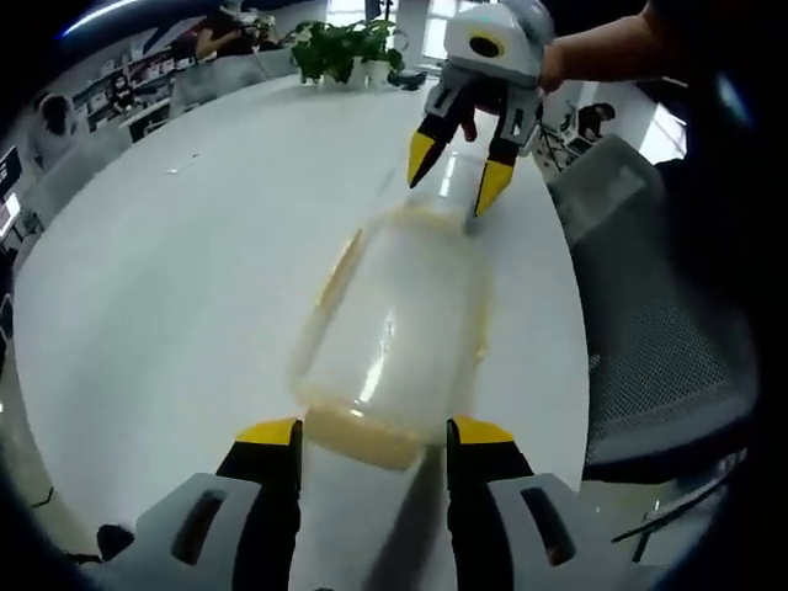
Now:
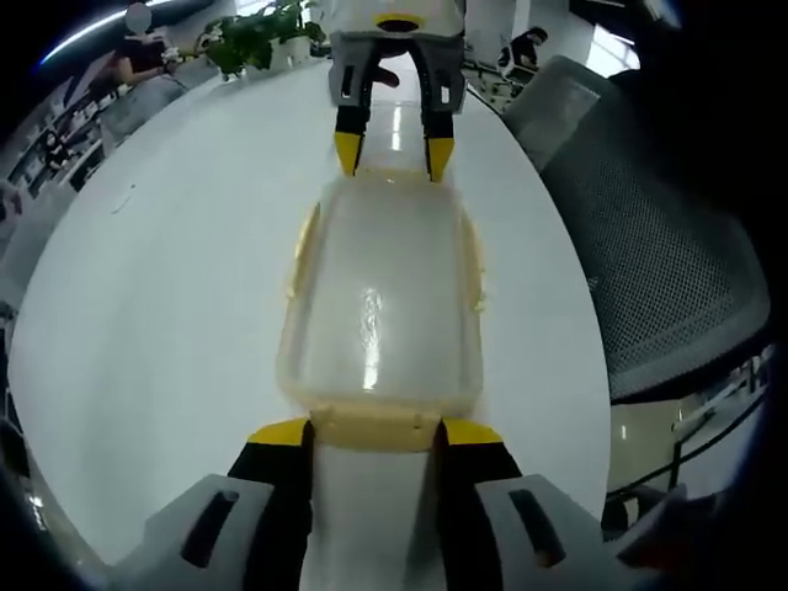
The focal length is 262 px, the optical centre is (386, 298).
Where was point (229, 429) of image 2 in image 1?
[228, 397]
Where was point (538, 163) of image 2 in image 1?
[571, 236]
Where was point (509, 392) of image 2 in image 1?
hidden
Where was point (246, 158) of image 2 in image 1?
[307, 165]
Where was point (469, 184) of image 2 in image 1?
[501, 243]
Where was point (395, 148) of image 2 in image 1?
[442, 193]
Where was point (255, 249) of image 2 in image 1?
[297, 250]
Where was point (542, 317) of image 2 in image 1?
[535, 377]
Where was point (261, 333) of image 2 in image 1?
[284, 324]
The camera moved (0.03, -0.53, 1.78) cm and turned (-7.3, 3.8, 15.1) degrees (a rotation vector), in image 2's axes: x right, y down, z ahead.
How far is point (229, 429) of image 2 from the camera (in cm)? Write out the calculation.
In image 1: (228, 397)
Lens distortion: too large to triangulate
Depth ≈ 11.4 cm
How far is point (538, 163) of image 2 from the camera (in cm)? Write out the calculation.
In image 1: (571, 236)
Lens distortion: too large to triangulate
Depth ≈ 28.4 cm
